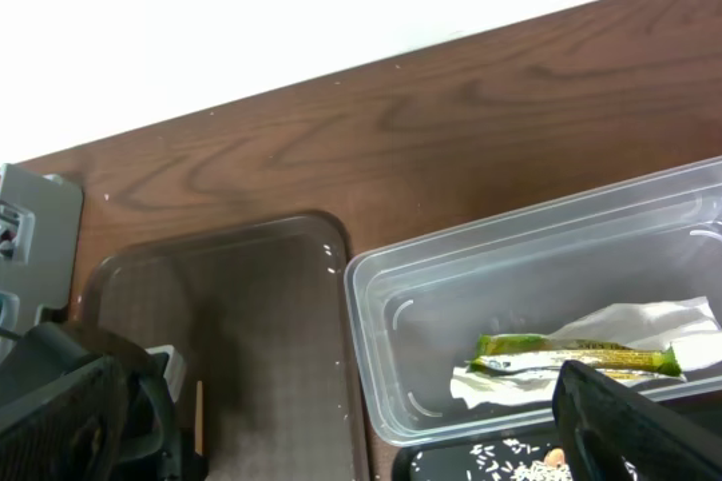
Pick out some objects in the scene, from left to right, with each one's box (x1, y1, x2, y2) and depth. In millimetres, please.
1. dark brown tray: [80, 215, 369, 481]; 431 mm
2. green snack wrapper: [472, 334, 682, 377]; 323 mm

